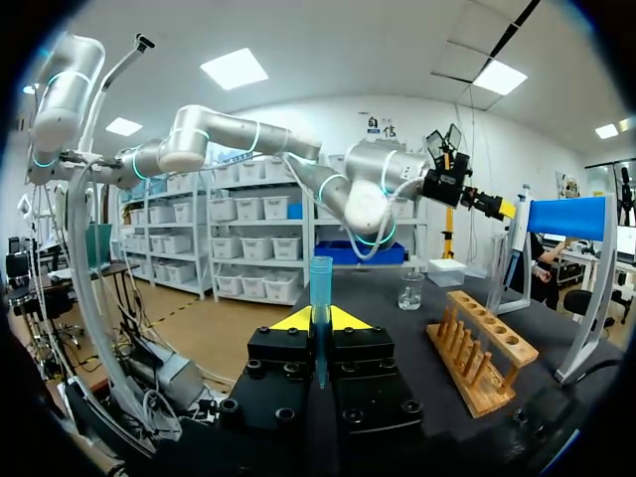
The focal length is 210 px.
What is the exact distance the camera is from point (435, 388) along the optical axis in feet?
0.642

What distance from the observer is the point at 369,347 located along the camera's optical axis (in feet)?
0.251

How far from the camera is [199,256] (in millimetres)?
2235

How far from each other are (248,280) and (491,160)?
350.8 cm

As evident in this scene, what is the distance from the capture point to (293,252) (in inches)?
82.51

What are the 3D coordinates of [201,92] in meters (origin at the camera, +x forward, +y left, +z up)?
(1.959, 1.589, 1.834)

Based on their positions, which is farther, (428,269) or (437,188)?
(428,269)

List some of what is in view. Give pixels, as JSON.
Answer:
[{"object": "beaker", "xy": [411, 288]}]

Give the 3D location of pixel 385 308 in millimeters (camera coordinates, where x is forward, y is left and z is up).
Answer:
(487, -158, -191)

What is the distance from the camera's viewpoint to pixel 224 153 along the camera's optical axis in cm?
260.9

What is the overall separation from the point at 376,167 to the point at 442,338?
14.35 inches

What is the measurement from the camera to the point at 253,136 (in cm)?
54.9

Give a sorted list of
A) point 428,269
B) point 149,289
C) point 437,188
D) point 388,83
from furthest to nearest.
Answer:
point 149,289 > point 388,83 > point 428,269 > point 437,188

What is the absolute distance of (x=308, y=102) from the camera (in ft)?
7.946

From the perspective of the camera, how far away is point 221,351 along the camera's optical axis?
1283mm

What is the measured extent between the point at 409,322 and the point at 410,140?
2479 millimetres

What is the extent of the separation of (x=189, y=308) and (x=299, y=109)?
282.2 centimetres

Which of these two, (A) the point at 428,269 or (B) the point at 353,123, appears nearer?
(A) the point at 428,269
